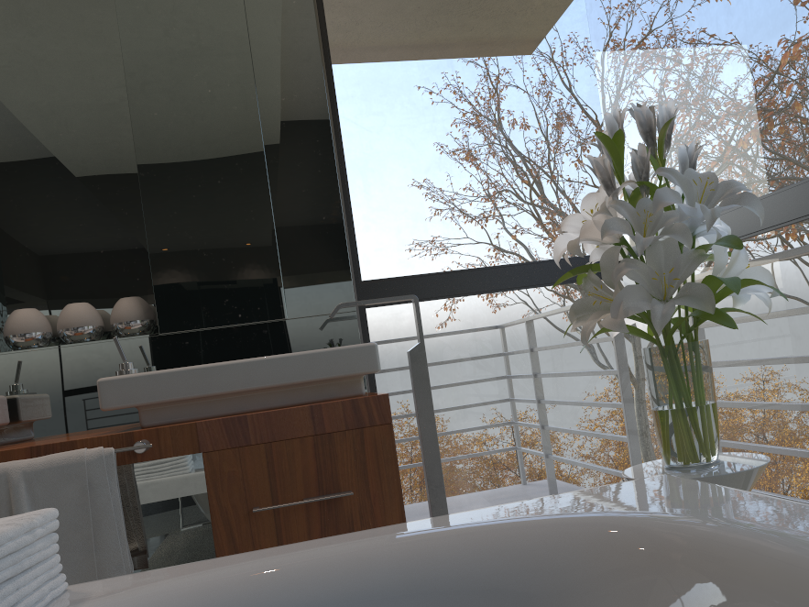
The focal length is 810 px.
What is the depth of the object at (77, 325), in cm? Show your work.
Edge pixels: (57, 323), (103, 323)
Real size ≈ 14.9 cm
Size in pixels = 103 − 57 = 46 px
Distance from the camera = focal length × real size ÷ size in pixels = 810 × 14.9 ÷ 46 = 262.4 cm
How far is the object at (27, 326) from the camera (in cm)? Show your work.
Edge pixels: (3, 328), (51, 328)
Real size ≈ 15.3 cm
Size in pixels = 51 − 3 = 48 px
Distance from the camera = focal length × real size ÷ size in pixels = 810 × 15.3 ÷ 48 = 258.2 cm
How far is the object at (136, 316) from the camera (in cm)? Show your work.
Edge pixels: (110, 317), (156, 317)
Real size ≈ 14.9 cm
Size in pixels = 156 − 110 = 46 px
Distance from the camera = focal length × real size ÷ size in pixels = 810 × 14.9 ÷ 46 = 262.4 cm
